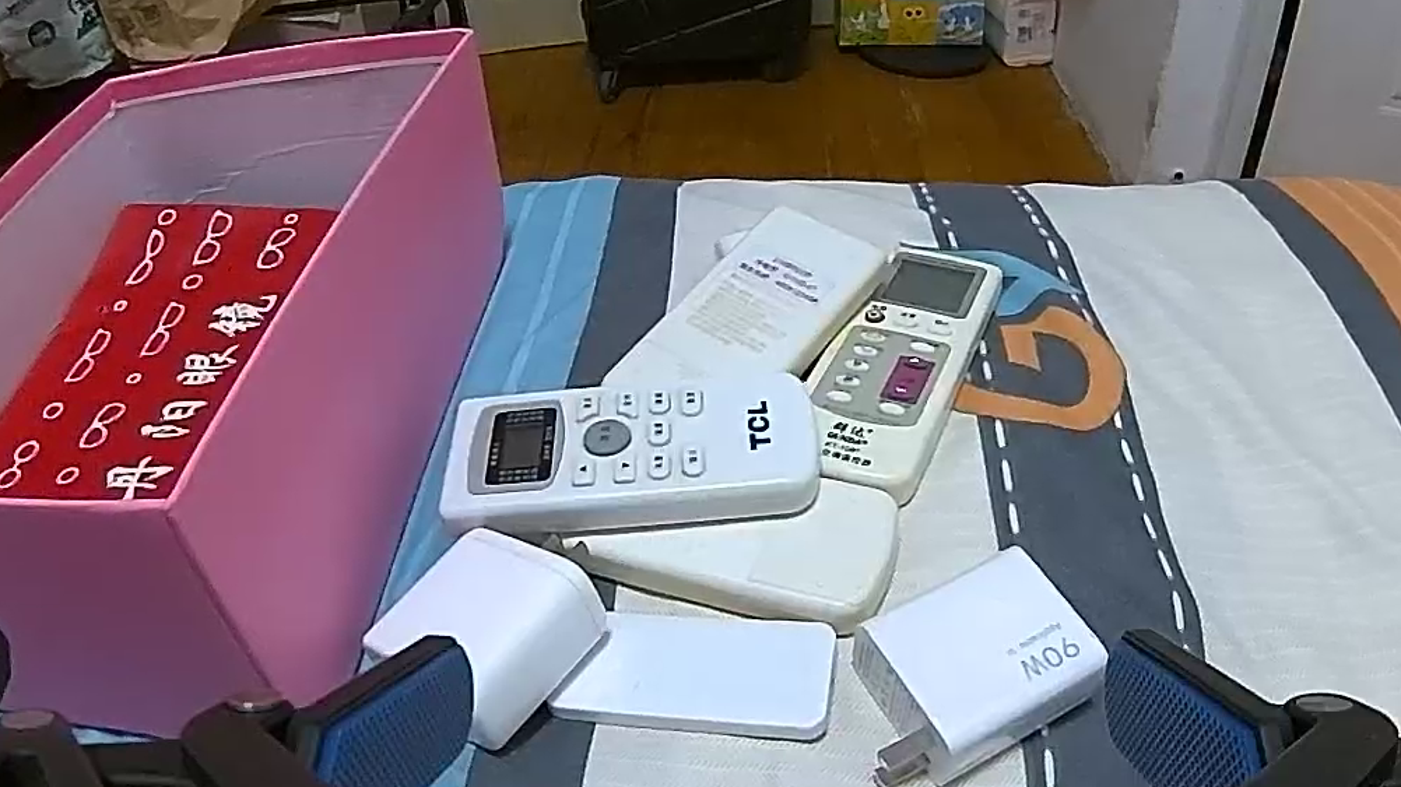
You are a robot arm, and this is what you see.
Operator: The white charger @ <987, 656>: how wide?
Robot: That'd be about 6.1 centimetres.
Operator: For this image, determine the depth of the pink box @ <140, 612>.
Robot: Depth: 21.9 centimetres.
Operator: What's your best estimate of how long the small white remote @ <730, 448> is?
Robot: It measures roughly 11.9 centimetres.
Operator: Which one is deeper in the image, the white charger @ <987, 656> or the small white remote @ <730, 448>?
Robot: The more distant is the small white remote.
